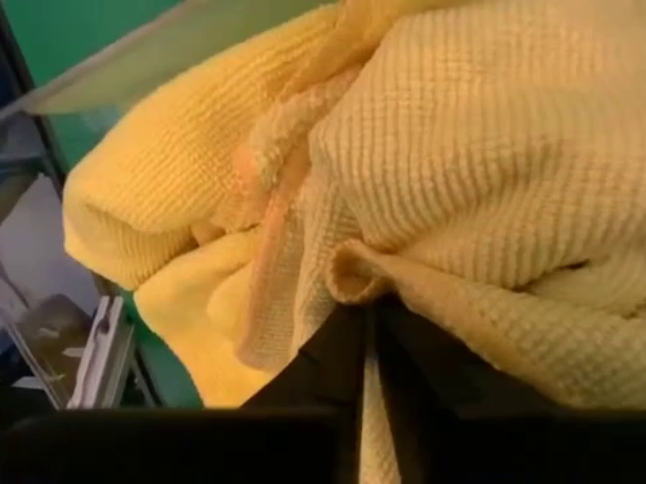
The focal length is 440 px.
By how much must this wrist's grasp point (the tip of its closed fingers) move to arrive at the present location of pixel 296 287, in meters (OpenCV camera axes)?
(-0.019, -0.007, 0.003)

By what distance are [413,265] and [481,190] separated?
0.019 metres

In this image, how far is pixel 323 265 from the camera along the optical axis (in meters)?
0.098

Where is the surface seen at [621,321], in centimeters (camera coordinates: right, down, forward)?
(5.3, 1.4, 7.6)

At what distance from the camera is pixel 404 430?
8.0 centimetres

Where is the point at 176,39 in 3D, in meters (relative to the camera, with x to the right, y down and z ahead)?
(-0.060, -0.083, 0.179)

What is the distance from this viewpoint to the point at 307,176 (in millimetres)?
100

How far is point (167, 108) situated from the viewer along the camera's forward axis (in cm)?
11.8

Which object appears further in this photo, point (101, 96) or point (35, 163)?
point (35, 163)

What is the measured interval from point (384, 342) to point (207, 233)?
0.251ft

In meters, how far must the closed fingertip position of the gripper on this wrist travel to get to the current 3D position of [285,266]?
0.025

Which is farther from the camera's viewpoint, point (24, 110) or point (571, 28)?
point (24, 110)

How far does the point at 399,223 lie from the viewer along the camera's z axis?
86 millimetres

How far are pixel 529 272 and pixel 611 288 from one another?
1.6 centimetres

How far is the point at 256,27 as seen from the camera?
0.163 m

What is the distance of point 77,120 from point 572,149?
222 millimetres

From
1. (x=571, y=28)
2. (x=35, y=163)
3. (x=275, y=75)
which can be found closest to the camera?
(x=571, y=28)

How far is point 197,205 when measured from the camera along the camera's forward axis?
0.410 ft

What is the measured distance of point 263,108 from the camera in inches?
4.31

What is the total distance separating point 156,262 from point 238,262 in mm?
42

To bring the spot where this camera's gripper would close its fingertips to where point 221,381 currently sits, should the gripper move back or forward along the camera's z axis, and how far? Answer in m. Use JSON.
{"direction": "forward", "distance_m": 0.058}

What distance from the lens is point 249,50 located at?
0.107m

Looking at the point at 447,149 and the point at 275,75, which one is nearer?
the point at 447,149

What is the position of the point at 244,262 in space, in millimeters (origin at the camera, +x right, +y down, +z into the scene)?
(-24, 6, 133)

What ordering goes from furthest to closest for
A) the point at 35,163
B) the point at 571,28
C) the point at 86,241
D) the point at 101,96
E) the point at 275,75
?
the point at 35,163, the point at 101,96, the point at 86,241, the point at 275,75, the point at 571,28

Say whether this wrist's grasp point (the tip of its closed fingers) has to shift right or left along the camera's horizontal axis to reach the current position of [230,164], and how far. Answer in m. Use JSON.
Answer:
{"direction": "left", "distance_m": 0.037}

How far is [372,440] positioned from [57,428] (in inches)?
2.87
